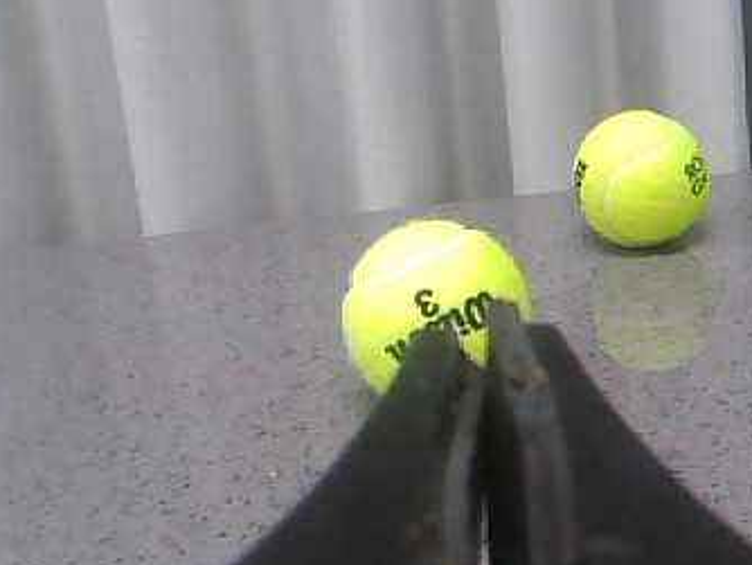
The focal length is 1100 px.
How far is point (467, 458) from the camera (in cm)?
9.9
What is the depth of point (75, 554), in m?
0.335
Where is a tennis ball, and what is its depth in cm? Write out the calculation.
Position in the image: (435, 275)
Opposite edges: (342, 321), (522, 270)
Apparent span = √((522 − 342)² + (321 − 270)²) = 187 px
Physical span ≈ 6.8 cm
Depth = focal length × physical span ÷ apparent span = 1100 × 6.8 ÷ 187 = 40.0 cm
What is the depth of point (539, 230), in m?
0.608
